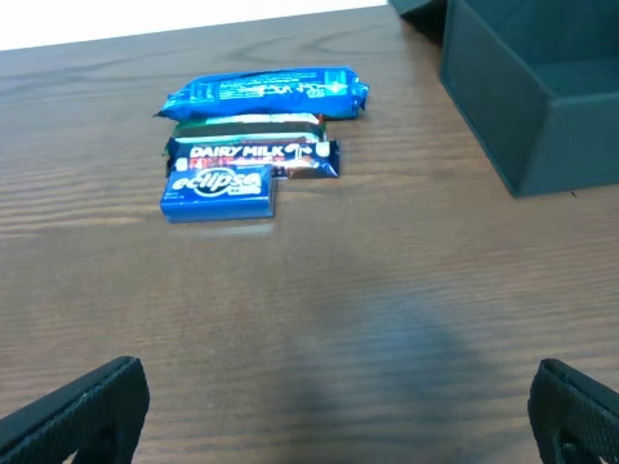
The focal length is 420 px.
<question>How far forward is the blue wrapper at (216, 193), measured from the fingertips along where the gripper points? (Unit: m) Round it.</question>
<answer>Roughly 0.21 metres</answer>
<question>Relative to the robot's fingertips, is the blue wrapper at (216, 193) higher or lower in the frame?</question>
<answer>Higher</answer>
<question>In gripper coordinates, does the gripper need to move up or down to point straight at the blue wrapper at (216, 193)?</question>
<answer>Down</answer>
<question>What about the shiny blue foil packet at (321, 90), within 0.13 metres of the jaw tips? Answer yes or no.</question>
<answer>No</answer>
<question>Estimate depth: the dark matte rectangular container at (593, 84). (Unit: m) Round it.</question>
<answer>Roughly 0.39 metres</answer>
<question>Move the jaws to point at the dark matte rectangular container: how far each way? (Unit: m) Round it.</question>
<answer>0.25 metres to the right; 0.02 metres up</answer>
